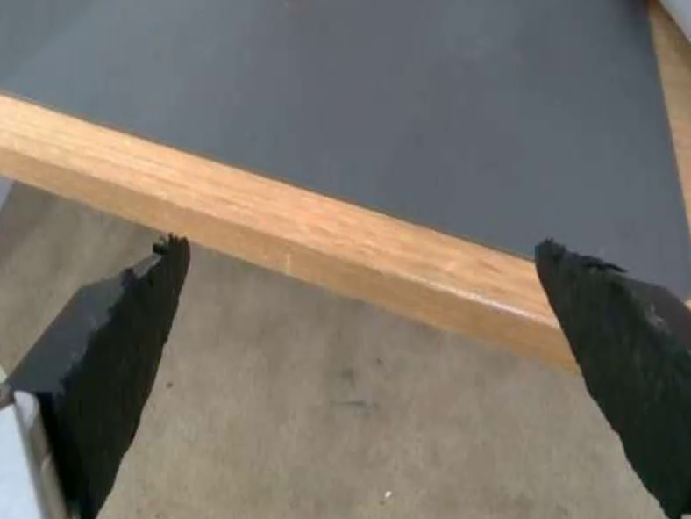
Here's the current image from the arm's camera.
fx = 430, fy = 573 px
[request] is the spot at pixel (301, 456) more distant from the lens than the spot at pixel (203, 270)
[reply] no
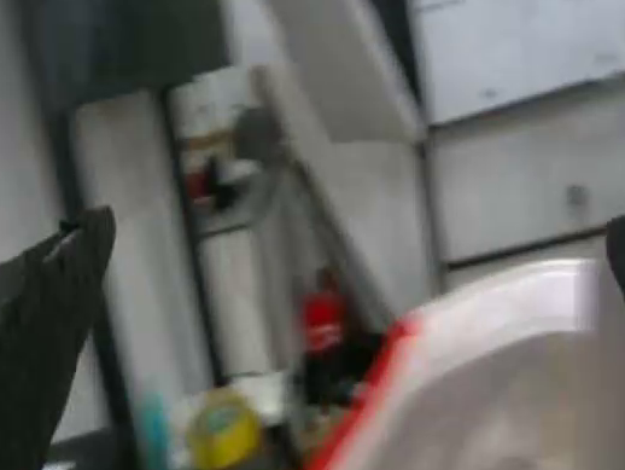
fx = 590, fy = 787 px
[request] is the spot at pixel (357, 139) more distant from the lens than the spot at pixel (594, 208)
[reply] no
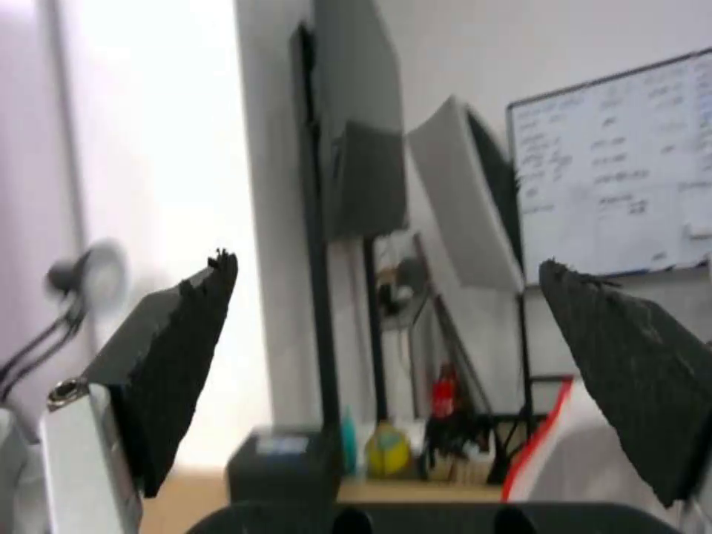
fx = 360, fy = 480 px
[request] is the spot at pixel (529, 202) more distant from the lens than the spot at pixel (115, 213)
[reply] yes
